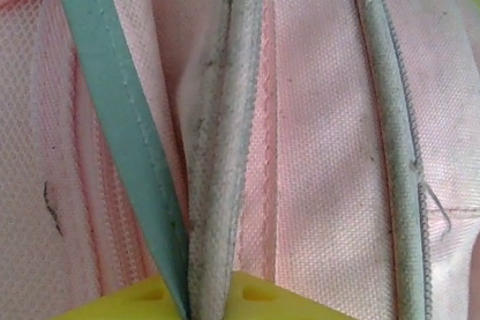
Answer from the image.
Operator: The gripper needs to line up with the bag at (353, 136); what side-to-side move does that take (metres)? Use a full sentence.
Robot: Measured left/right from the fingertips, the bag at (353, 136) sits 0.039 metres right.
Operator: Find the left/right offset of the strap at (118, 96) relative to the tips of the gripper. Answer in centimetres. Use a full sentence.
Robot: In the left-right direction, the strap at (118, 96) is displaced from the claw by 1.6 centimetres left.
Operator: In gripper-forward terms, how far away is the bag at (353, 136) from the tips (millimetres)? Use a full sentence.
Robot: The axial distance from the jaws to the bag at (353, 136) is 37 millimetres.
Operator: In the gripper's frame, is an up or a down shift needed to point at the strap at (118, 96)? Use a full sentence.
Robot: In the gripper frame, pointing straight at the strap at (118, 96) requires the gripper to move up.
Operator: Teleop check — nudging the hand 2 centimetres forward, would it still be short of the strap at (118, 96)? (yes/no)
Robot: no
